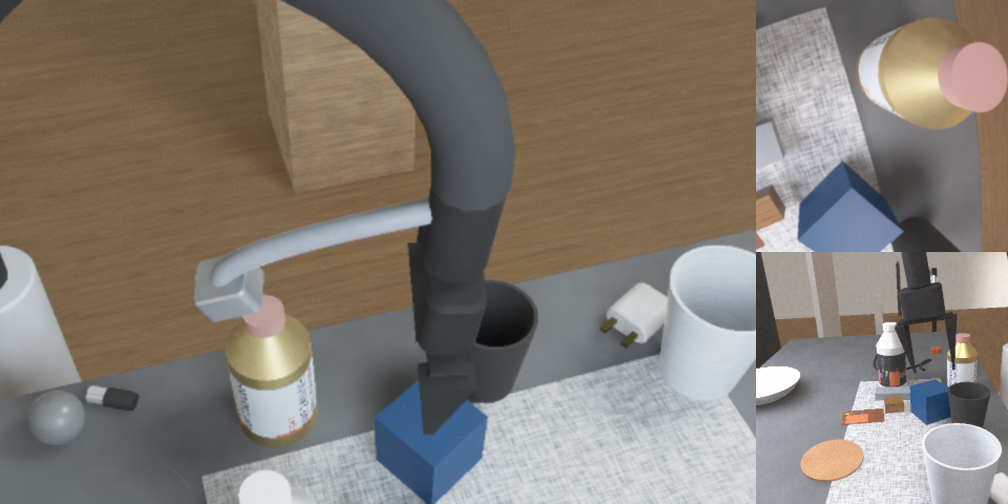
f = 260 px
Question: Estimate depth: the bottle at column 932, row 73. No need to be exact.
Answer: Approximately 12cm.

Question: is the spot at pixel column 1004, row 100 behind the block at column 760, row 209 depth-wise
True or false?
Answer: True.

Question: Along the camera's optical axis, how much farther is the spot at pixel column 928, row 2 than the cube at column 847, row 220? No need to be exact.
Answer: Approximately 4cm.

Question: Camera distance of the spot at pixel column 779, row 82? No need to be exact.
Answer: Approximately 21cm.

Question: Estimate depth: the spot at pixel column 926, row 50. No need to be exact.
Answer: Approximately 12cm.

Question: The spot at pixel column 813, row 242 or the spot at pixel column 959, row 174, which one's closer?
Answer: The spot at pixel column 813, row 242.

